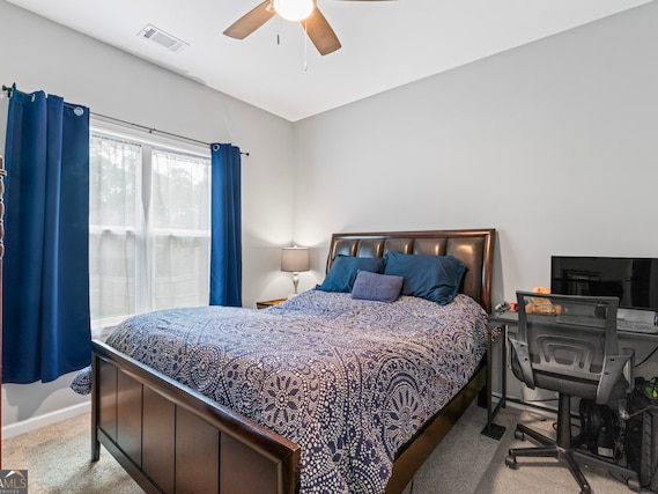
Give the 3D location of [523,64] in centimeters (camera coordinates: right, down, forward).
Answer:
(162, -152, 280)

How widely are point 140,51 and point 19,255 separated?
75.5 inches

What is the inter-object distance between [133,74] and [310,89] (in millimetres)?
1665

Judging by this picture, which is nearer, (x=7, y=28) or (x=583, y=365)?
(x=583, y=365)

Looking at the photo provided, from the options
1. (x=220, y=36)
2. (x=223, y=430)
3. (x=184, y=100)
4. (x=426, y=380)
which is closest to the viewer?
(x=223, y=430)

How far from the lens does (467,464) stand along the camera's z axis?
6.62ft

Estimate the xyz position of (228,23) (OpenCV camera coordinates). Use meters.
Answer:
(-0.76, -1.67, 2.49)

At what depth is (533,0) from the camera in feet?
7.47

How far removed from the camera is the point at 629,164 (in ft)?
7.79

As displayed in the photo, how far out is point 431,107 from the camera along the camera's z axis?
331 centimetres

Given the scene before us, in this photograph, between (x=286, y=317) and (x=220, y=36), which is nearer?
(x=286, y=317)

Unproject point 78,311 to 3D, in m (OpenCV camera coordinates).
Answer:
(-1.94, 0.50, 2.55)

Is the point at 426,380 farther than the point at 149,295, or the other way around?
the point at 149,295

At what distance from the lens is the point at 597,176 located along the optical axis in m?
2.49

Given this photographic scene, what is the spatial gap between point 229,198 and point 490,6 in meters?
2.76

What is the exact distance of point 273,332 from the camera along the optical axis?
5.74 feet

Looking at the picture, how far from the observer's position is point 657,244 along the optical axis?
7.45 ft

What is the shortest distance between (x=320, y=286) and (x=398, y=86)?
223 centimetres

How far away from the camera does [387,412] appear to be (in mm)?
1372

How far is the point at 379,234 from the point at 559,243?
61.7 inches

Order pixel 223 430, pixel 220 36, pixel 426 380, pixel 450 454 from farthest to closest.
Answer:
1. pixel 220 36
2. pixel 450 454
3. pixel 426 380
4. pixel 223 430

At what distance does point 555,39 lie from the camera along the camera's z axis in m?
2.66

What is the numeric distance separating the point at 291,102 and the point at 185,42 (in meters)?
1.38
